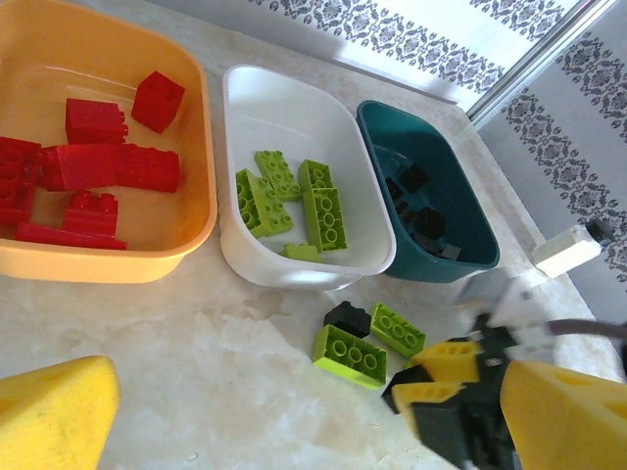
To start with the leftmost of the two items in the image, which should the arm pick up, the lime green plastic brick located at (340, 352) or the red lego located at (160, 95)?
the red lego

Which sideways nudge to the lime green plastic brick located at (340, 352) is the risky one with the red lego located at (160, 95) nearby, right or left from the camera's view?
left

